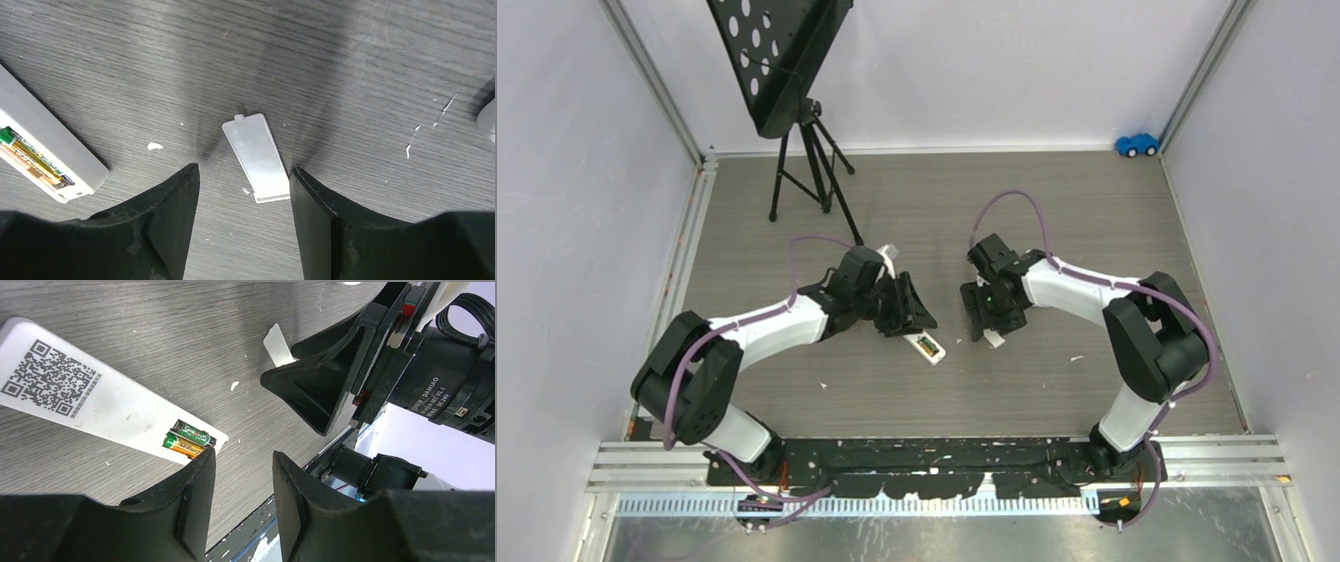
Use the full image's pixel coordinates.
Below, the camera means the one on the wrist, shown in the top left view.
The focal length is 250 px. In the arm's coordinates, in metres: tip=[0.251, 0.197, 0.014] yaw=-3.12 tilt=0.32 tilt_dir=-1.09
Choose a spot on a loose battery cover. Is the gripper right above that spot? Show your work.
Loose battery cover: at (256, 157)
Spot straight below the gripper: (244, 165)
Offset right in the image ≈ 0.007 m
Offset up in the image ≈ 0.006 m
Image right, in the arm's axes = (cos(yaw), sin(yaw)) = (cos(-3.12), sin(-3.12)) = (-1.000, -0.022)
Image up, in the arm's axes = (-sin(yaw), cos(yaw)) = (0.022, -1.000)
Move = offset right × image right + offset up × image up = 0.007 × (-1.000, -0.022) + 0.006 × (0.022, -1.000) = (-0.007, -0.006) m
Goal = tip + move = (0.251, 0.197) + (-0.007, -0.006) = (0.244, 0.191) m
Distance to move = √((-0.007)² + (-0.006)²) = 0.009 m
Lined up (within 0.02 m)? 0.009 < 0.02, so yes
